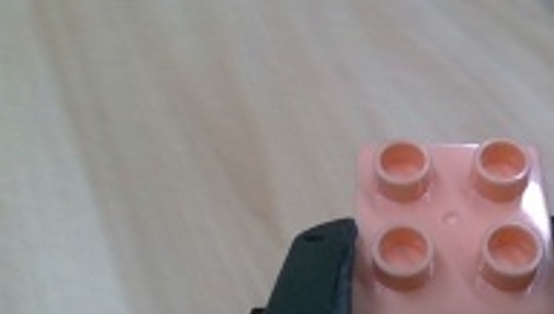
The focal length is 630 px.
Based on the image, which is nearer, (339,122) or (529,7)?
(339,122)

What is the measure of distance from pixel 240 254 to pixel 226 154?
3.3 cm

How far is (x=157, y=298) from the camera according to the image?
0.156m

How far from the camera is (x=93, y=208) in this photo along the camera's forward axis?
176 millimetres

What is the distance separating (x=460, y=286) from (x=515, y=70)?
0.124m

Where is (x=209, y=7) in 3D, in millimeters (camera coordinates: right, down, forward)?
(-21, -49, 223)

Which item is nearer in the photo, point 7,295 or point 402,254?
point 402,254

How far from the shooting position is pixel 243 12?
0.219 m

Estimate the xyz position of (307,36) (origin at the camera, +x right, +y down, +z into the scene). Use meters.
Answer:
(0.011, -0.038, 0.208)

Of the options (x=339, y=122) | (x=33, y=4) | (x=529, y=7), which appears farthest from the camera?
(x=33, y=4)

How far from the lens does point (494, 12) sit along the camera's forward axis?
0.668ft

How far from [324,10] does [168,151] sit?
0.238 feet

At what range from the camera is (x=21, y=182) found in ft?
0.607

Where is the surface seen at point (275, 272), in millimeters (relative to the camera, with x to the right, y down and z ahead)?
(0, 28, 155)

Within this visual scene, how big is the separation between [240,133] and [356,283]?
10.3cm

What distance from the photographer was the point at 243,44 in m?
0.209

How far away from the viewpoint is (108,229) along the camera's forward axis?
17.1 centimetres

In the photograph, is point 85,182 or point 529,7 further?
point 529,7

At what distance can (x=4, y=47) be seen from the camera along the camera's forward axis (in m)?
0.222

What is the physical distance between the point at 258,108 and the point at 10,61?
3.20 inches

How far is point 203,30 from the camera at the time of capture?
0.707ft

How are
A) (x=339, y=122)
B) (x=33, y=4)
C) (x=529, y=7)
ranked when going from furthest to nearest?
(x=33, y=4) > (x=529, y=7) > (x=339, y=122)

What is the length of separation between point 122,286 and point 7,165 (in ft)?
0.181
